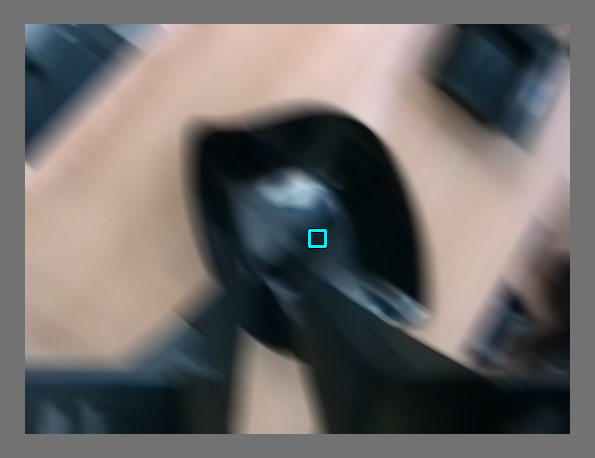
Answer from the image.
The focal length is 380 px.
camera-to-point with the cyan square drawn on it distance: 142 mm
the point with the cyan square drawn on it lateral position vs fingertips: 17 mm to the right
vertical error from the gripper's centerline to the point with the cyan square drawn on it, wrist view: 2 mm up
